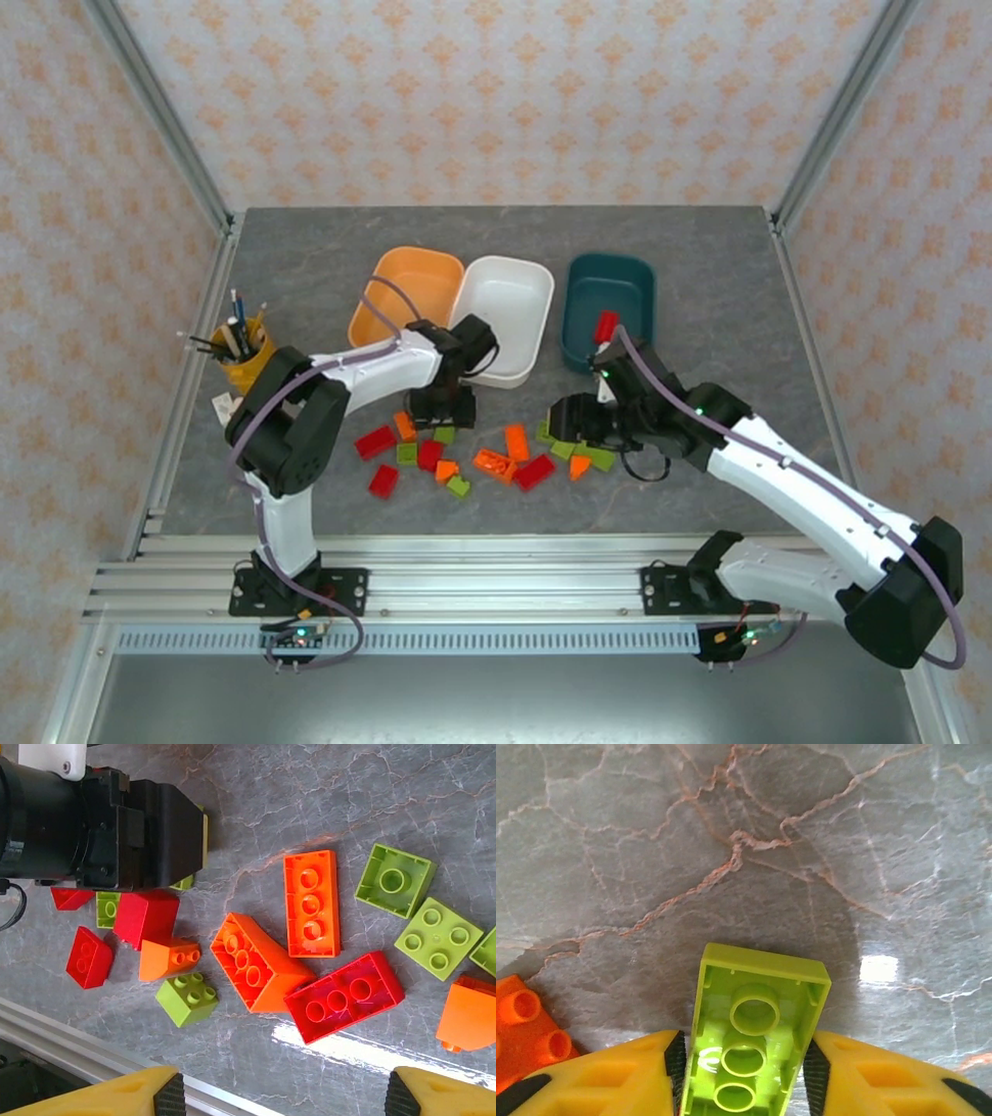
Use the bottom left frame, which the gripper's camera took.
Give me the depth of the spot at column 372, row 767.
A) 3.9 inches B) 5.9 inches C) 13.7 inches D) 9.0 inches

D

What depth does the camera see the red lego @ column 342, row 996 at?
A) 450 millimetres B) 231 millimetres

B

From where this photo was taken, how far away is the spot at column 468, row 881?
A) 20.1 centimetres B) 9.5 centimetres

A

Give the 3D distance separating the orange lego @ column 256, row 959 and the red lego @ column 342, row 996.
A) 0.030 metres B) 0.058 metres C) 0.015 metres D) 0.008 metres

B

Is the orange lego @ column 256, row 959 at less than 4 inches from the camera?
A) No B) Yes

A

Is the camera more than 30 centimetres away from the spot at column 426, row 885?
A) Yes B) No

B

